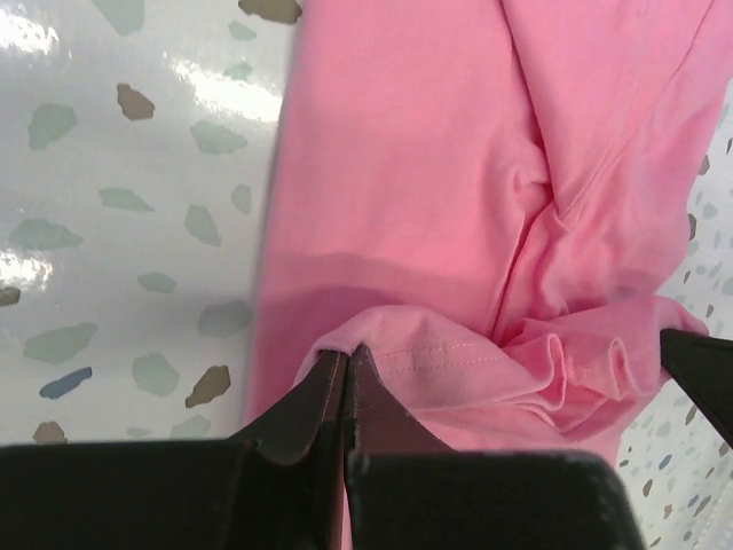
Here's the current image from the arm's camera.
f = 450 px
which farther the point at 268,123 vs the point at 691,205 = the point at 691,205
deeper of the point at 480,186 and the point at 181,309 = the point at 480,186
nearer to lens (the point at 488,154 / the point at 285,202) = the point at 285,202
